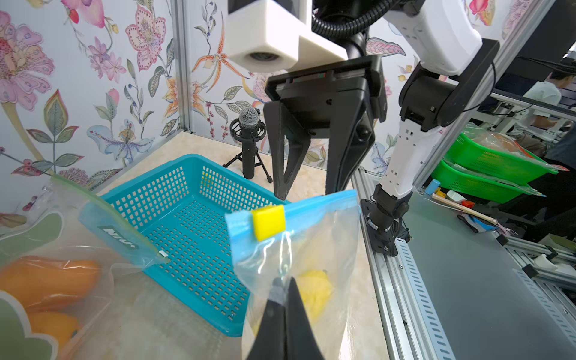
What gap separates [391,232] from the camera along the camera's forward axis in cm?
57.5

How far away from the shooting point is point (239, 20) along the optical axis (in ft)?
0.30

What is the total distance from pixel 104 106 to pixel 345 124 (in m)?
0.63

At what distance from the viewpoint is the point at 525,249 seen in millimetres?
705

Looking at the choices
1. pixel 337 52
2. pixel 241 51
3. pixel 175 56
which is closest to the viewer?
pixel 241 51

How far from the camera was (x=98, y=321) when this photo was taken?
31.2cm

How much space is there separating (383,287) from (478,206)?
0.68m

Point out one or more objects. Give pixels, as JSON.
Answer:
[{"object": "yellow slider", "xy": [268, 222]}]

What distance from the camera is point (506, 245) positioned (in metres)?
0.70

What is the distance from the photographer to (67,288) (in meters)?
0.26

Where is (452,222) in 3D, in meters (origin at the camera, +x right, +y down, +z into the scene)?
(0.604, 0.160, 0.729)

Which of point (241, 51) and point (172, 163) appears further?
point (172, 163)

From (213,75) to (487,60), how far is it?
77.4 centimetres

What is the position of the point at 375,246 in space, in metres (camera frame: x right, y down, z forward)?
(0.246, 0.182, 0.551)

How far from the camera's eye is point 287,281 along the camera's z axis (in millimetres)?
88

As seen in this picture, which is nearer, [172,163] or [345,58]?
[345,58]

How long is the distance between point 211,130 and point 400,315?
87.0 cm

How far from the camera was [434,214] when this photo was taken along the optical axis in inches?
29.28
